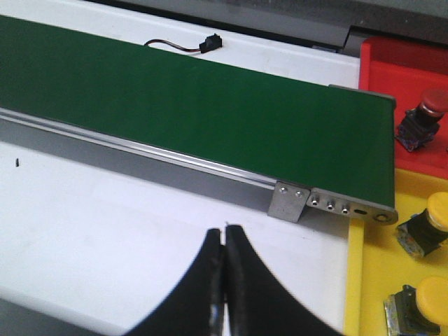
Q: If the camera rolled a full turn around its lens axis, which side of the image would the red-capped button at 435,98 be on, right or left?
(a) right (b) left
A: (a) right
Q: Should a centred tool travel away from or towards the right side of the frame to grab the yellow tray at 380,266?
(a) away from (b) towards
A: (b) towards
